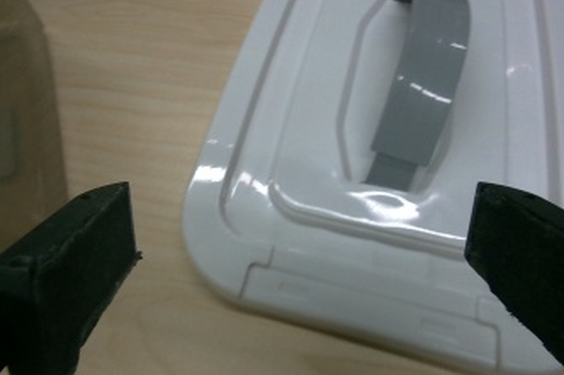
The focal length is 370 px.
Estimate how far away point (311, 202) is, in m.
0.171
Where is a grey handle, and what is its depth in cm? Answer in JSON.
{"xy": [422, 77], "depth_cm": 14.8}
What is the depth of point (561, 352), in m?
0.068
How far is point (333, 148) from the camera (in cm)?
18.3
